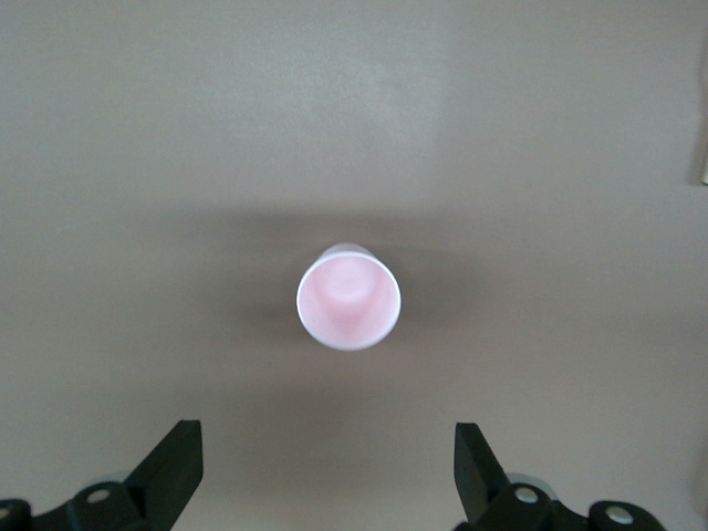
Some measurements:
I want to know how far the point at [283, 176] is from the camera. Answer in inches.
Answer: Its depth is about 14.5 inches.
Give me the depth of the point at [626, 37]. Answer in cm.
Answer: About 35.4 centimetres from the camera.
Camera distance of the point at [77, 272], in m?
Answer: The camera is 0.380 metres from the point at [77, 272].
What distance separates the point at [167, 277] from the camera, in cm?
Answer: I'd estimate 38.7 centimetres.
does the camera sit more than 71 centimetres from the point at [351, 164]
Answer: No.
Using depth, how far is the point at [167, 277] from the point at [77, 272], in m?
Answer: I'd say 0.079 metres.
